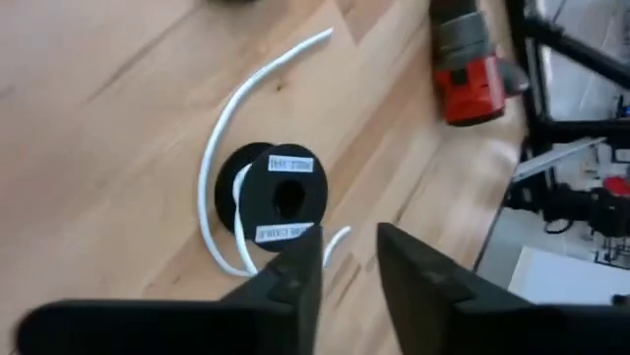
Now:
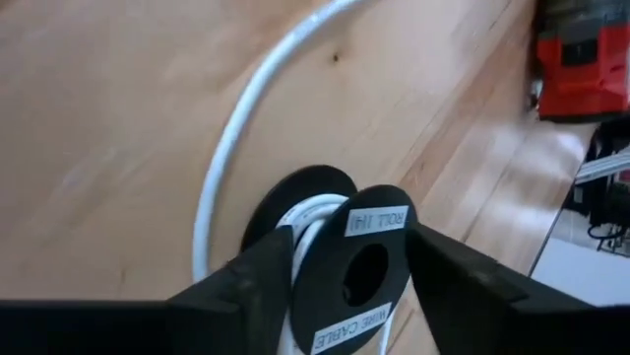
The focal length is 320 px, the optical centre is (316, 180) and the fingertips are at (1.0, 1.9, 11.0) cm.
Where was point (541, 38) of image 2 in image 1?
[437, 68]
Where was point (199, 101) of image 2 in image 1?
[197, 116]
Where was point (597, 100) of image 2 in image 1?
[475, 108]
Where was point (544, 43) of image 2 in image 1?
[439, 71]
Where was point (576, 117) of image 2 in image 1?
[466, 121]
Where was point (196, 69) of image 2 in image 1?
[196, 99]
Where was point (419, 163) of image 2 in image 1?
[349, 152]
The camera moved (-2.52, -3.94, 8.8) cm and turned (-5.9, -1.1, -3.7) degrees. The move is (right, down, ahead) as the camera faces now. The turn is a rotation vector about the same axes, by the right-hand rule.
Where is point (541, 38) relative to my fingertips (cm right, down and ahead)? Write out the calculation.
In image 1: (437, 68)
Lens distortion: small
Corrected for the turn = (437, 68) rotated by (5.9, 1.1, 3.7) degrees = (458, 37)
Disparity in x = 458 − 541 = -83 px
Pixels from centre = 458 − 316 = 142 px
Depth = (focal length × move right − pixels from centre × move ahead) / disparity = (320 × (-2.52) − 142 × 8.8) / (-83) = (-806.4 − 1249.6) / (-83) = -2056 / (-83) = 24.8 cm
Right of the camera ≈ 17.7 cm
Down from the camera ≈ -11.1 cm
From the fingertips = (right, down, depth) − fingertips = (17.7, -11.1, 24.8) − (1.0, 1.9, 11.0) = (16.7, -13.0, 13.8) cm
Between the fingers? no
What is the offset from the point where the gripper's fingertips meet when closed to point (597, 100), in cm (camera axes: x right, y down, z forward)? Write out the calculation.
In image 1: (475, 108)
Lens distortion: small
Corrected for the turn = (475, 108) rotated by (5.9, 1.1, 3.7) degrees = (493, 83)
Disparity in x = 493 − 597 = -104 px
Pixels from centre = 493 − 316 = 177 px
Depth = (focal length × move right − pixels from centre × move ahead) / disparity = (320 × (-2.52) − 177 × 8.8) / (-104) = (-806.4 − 1557.6) / (-104) = -2364 / (-104) = 22.7 cm
Right of the camera ≈ 20.2 cm
Down from the camera ≈ -5.8 cm
From the fingertips = (right, down, depth) − fingertips = (20.2, -5.8, 22.7) − (1.0, 1.9, 11.0) = (19.2, -7.7, 11.7) cm
Between the fingers? no
